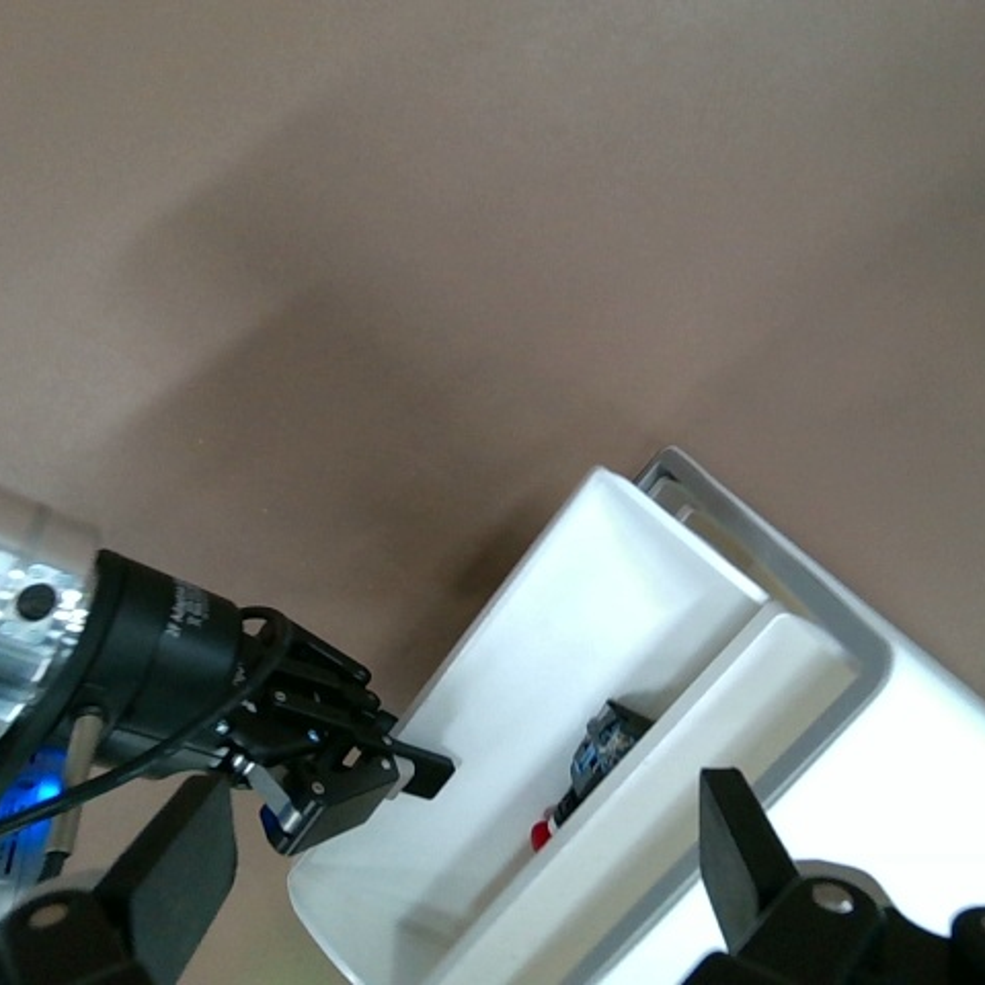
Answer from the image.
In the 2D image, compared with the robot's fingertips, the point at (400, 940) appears lower.
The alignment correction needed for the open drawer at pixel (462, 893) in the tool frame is 0.016 m left and 0.176 m down.
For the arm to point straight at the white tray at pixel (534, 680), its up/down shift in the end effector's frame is 0.054 m down.
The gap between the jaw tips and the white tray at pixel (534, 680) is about 0.220 m.
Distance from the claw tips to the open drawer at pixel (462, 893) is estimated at 0.289 m.
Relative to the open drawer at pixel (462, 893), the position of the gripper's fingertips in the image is higher.
